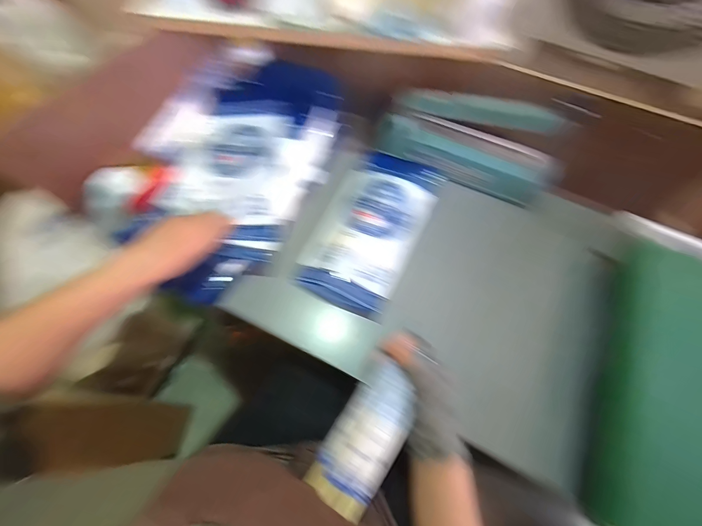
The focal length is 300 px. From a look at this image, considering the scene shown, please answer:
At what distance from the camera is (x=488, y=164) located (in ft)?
1.726

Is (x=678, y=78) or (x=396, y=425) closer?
(x=396, y=425)

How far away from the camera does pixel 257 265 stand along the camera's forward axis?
48.1 cm

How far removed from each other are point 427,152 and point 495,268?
0.812 feet

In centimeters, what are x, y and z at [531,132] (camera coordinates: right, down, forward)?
(29.3, -21.2, 48.3)

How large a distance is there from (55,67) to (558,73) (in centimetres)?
178.7

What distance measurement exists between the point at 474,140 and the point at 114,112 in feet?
5.745

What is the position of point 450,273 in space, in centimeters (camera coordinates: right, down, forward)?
(18.4, 1.9, 55.0)

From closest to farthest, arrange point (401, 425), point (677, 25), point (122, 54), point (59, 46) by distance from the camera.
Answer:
point (401, 425)
point (677, 25)
point (59, 46)
point (122, 54)

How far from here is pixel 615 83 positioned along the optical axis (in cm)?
47.9

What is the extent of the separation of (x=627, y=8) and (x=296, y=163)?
52.7 centimetres

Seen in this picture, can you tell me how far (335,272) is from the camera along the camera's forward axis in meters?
0.469

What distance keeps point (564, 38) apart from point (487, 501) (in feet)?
3.111

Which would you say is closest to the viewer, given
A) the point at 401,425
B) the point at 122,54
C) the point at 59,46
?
the point at 401,425

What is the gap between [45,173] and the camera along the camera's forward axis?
1.393 m

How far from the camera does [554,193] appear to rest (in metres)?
0.480

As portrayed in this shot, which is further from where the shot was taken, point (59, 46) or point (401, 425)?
point (59, 46)

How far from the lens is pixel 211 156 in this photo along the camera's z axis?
54.0 centimetres

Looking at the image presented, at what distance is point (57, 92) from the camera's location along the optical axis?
127.2 cm

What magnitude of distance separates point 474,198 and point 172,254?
1.652 feet

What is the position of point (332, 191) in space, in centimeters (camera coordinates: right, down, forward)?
(-3.4, -13.3, 54.8)

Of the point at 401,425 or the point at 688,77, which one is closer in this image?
the point at 401,425

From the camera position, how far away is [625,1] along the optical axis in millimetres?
409
